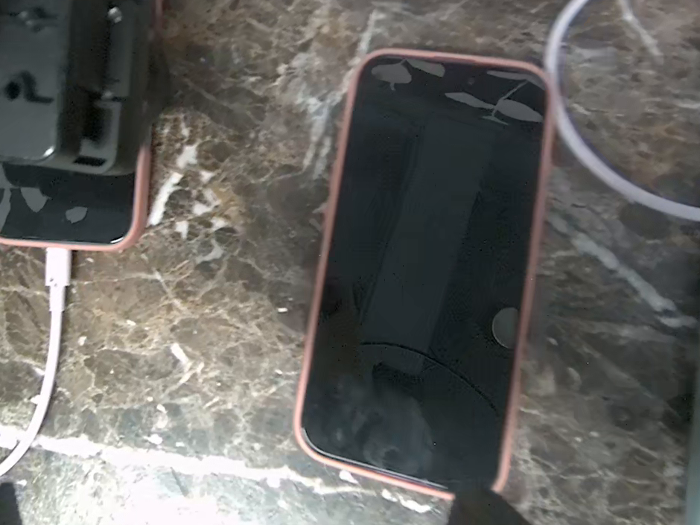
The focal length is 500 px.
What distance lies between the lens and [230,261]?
0.204 m

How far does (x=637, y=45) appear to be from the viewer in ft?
0.723

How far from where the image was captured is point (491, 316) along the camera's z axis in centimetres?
20.0

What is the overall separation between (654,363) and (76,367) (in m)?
0.219

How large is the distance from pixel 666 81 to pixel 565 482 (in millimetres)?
143

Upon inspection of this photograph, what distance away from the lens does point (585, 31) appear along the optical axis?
0.220 m

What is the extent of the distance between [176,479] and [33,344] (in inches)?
3.21

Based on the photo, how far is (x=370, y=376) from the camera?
0.195 meters

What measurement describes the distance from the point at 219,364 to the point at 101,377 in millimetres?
51

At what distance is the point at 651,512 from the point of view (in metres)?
0.208

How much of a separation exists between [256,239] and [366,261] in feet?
0.147

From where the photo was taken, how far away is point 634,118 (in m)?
0.218

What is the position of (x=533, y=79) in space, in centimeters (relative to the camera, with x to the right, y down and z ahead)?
(6.6, -6.6, 20.9)

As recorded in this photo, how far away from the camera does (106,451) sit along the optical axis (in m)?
0.195

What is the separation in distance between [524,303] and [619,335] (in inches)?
1.44

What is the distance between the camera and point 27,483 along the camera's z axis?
192 millimetres

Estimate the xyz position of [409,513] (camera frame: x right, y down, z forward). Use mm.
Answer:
(19, 85, 203)

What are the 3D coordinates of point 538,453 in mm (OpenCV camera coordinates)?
(63, 63, 207)
